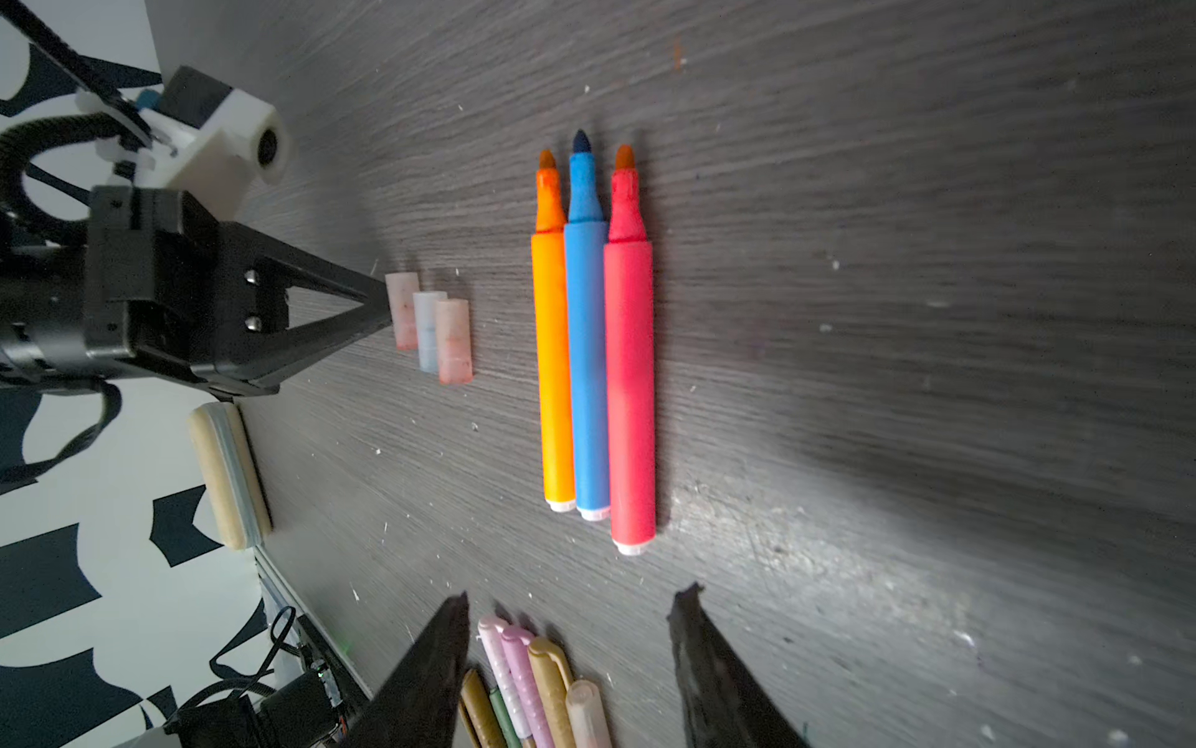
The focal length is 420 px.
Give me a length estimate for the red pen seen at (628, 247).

4.8 inches.

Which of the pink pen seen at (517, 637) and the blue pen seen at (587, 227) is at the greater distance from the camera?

The pink pen.

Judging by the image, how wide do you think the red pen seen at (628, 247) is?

0.6 inches.

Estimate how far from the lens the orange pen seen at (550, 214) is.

5.6 inches.

